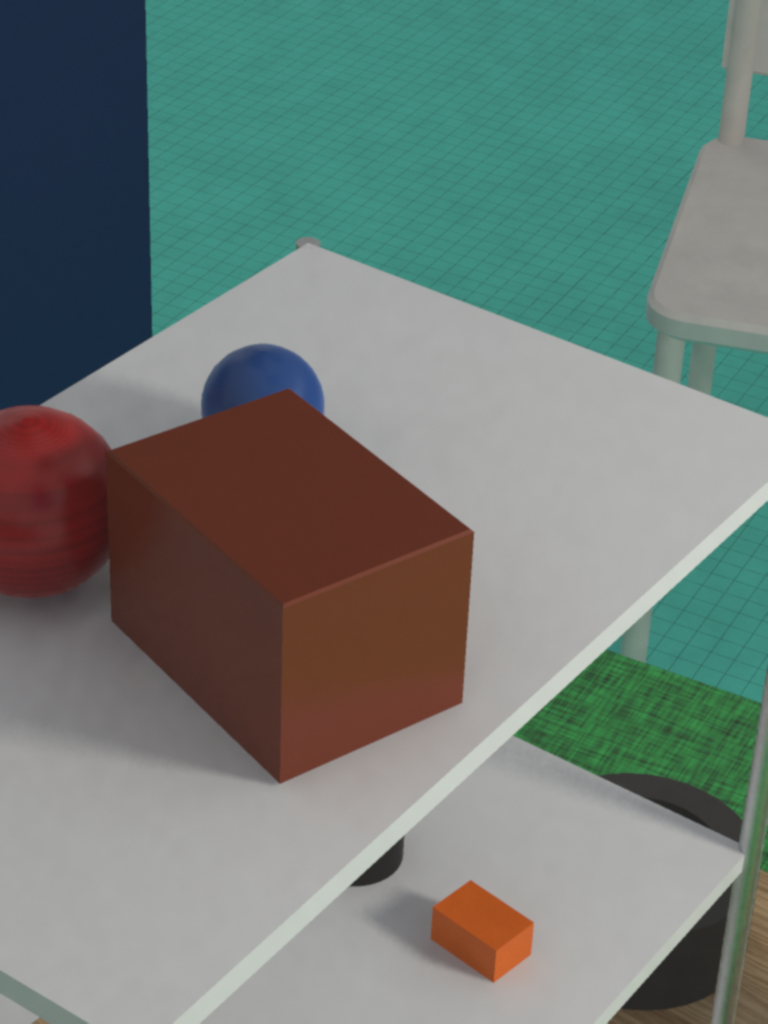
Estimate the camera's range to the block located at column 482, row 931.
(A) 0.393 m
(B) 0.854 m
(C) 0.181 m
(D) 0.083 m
B
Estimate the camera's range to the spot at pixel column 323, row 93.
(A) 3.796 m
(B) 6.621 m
A
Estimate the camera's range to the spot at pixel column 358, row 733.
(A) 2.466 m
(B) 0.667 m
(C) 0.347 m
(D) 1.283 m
B
